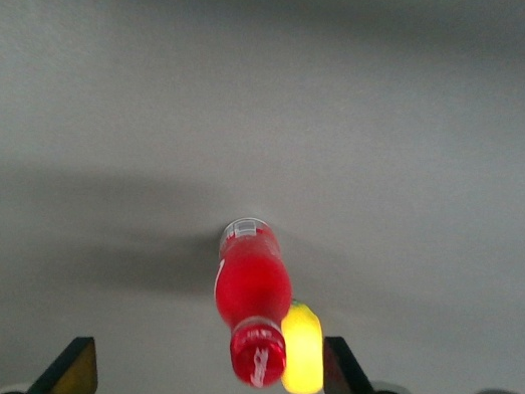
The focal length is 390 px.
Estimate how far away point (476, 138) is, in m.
0.330
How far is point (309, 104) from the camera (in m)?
0.323
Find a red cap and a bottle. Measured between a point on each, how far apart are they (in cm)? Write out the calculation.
Red cap: at (257, 346), depth ≈ 17.5 cm
Bottle: at (252, 288), depth ≈ 21.6 cm
Offset across the image ≈ 1.8 cm
Depth offset = 21.6 - 17.5 = 4.1 cm
Straight-line distance = sqrt(offset across the image^2 + depth offset^2) = sqrt(1.8^2 + 4.1^2) = 4.5 cm
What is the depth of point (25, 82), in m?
0.317
